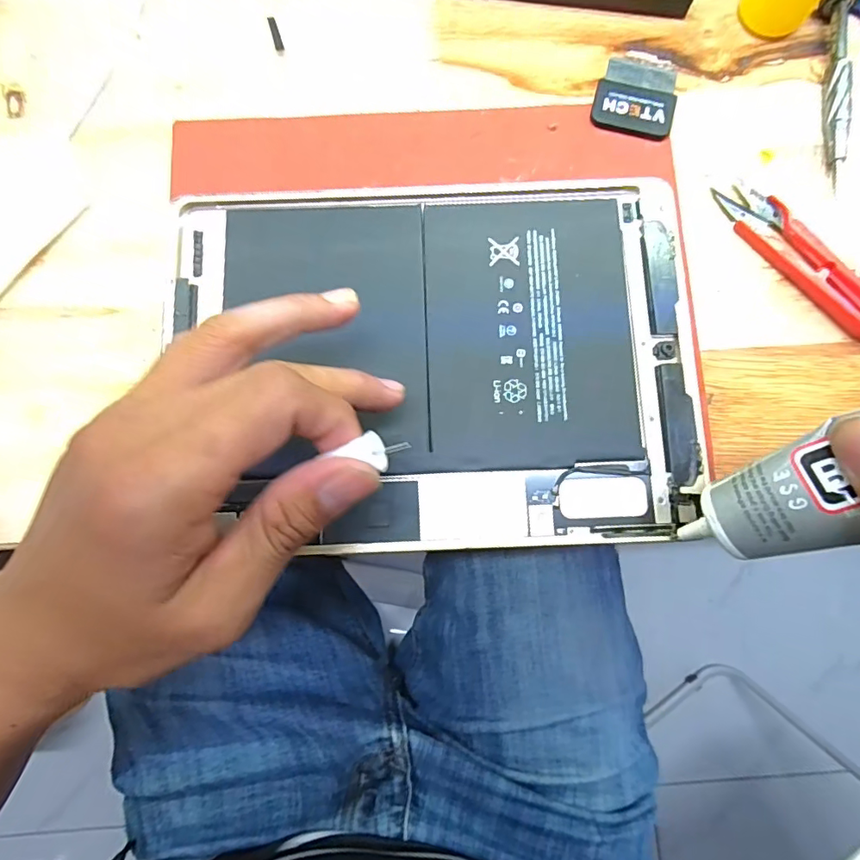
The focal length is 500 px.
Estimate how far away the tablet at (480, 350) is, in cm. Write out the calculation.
Opposite edges: (165, 340), (693, 343)
True span ≈ 23.7 cm
Span in pixels = √((693 − 165)² + (343 − 340)²) = 528 px
Depth = focal length × true span ÷ span in pixels = 500 × 23.7 ÷ 528 = 22.4 cm
